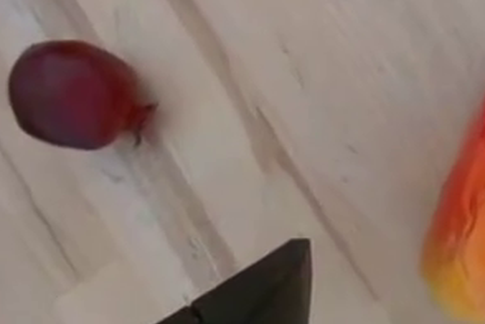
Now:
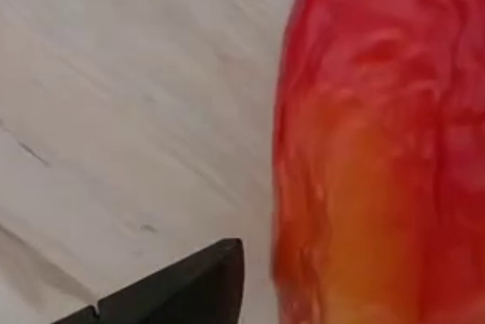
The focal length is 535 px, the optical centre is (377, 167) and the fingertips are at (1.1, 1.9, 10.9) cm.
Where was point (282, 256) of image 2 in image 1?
[457, 191]
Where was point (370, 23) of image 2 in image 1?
out of view
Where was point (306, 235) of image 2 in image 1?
[479, 184]
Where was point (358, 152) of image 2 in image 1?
out of view
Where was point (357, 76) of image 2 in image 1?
out of view
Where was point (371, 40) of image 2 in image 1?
out of view
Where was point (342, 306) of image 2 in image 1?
out of view
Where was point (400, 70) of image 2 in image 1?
out of view
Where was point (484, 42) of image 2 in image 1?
out of view
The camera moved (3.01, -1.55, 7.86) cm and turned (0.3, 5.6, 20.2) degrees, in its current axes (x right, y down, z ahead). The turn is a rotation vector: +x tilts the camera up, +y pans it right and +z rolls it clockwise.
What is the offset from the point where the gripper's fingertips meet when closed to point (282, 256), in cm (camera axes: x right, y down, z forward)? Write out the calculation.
In image 1: (457, 191)
Lens distortion: small
With the camera's turn undone = (457, 191) rotated by (-0.3, -5.6, -20.2) degrees = (409, 174)
Disparity in x = 409 - 282 = 127 px
Pixels from centre = 409 - 377 = 32 px
Depth = (focal length * move right - pixels from centre * move ahead) / disparity = (535 * 3.01 - 32 * 7.86) / 127 = (1610.35 - 251.52) / 127 = 1358.83 / 127 = 10.7 cm
Right of the camera = (x - centre x) * depth / focal length = (282 - 377) * 10.7 / 535 = -1.9 cm
Down from the camera = (y - centre y) * depth / focal length = (256 - 167) * 10.7 / 535 = 1.8 cm
From the fingertips = (right, down, depth) - fingertips = (-1.9, 1.8, 10.7) - (1.1, 1.9, 10.9) = (-3.0, -0.1, -0.2) cm
Between the fingers? maybe
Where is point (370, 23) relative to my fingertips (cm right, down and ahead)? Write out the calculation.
In image 1: out of view, so can't triangulate
Depth by eye: about 9.4 cm
Right of the camera = (x - centre x) * depth / focal length = (370 - 377) * 9.4 / 535 = -0.1 cm
Down from the camera = (y - centre y) * depth / focal length = (23 - 167) * 9.4 / 535 = -2.5 cm
From the fingertips = (right, down, depth) - fingertips = (-0.1, -2.5, 9.4) - (1.1, 1.9, 10.9) = (-1.2, -4.4, -1.5) cm
Between the fingers? no
